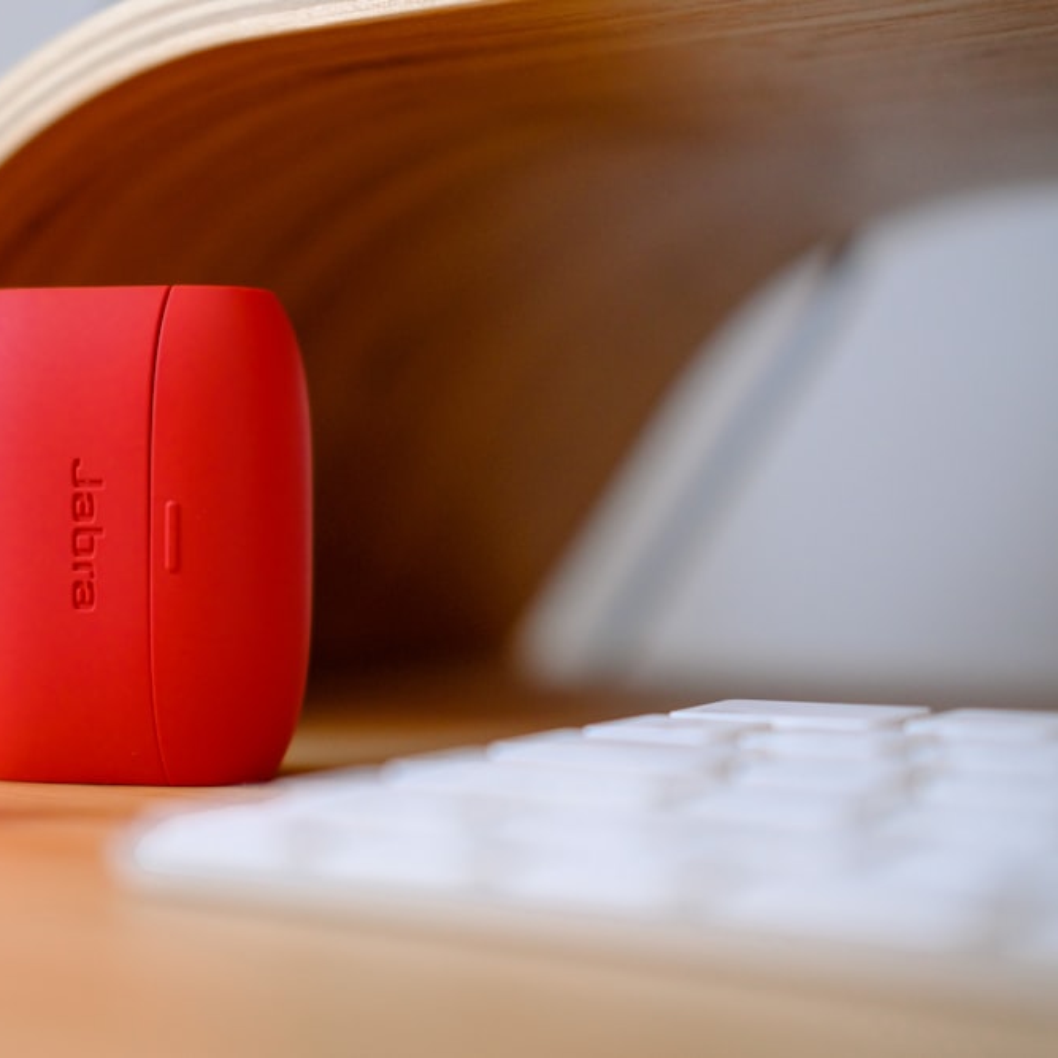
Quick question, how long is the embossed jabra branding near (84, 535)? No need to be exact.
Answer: 2 centimetres
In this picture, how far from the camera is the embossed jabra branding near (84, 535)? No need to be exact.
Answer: 35 centimetres
